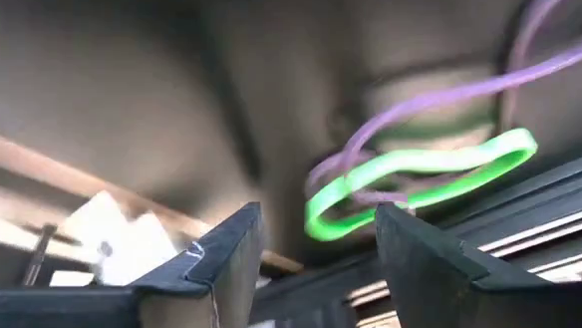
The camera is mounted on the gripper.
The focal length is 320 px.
<question>Please compare pixel column 256, row 6 and pixel column 98, row 186 and say which is nearer to the camera.</question>
<answer>pixel column 256, row 6</answer>
<question>Please compare pixel column 185, row 24 and pixel column 68, row 173 and say which is nearer to the camera.</question>
<answer>pixel column 185, row 24</answer>
<question>distance camera pixel column 399, row 257
Report lengths in centimetres.</question>
<answer>approx. 8.7 centimeters</answer>
<question>how far pixel column 325, row 97 from pixel column 68, row 173
Report lengths in centimetres.</question>
<answer>approx. 8.2 centimeters</answer>
<question>Depth reading at pixel column 325, row 97 (centimetres)?</question>
<answer>approx. 8.7 centimeters</answer>
<question>How far away does pixel column 417, row 237 sit from the point where this was shot (centimetres)?</question>
<answer>approx. 7.8 centimeters</answer>
